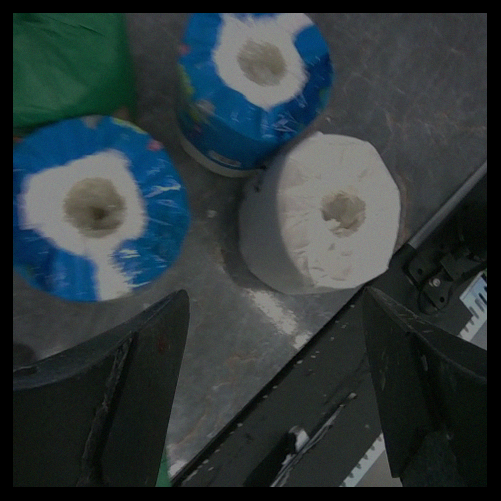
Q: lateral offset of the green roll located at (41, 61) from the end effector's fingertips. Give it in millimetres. left 125 millimeters
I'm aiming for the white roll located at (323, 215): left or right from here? right
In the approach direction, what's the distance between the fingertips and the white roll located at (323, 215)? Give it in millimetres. 122 millimeters
